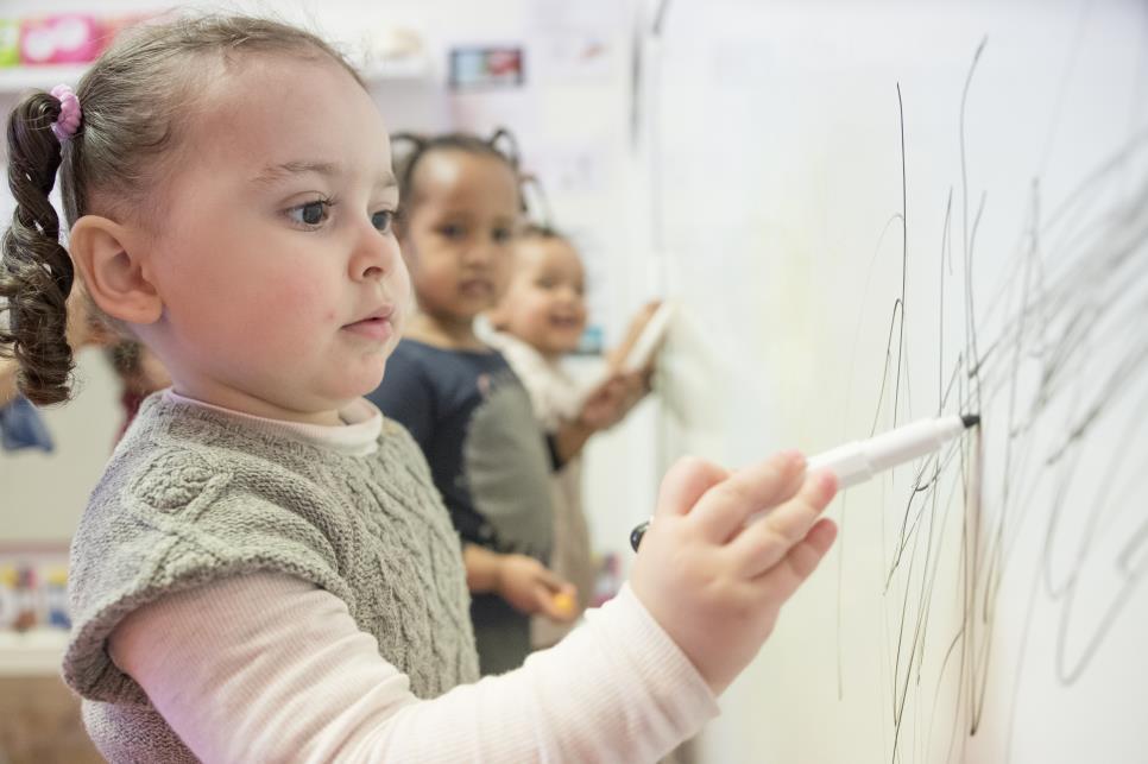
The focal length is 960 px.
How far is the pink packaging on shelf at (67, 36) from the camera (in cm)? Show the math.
Edge pixels: (19, 40), (106, 38)
Actual span ≈ 16.7 cm
Span in pixels = sqrt((106 - 19)^2 + (40 - 38)^2) = 87 px
Depth = focal length * actual span / span in pixels = 960 * 16.7 / 87 = 184.3 cm
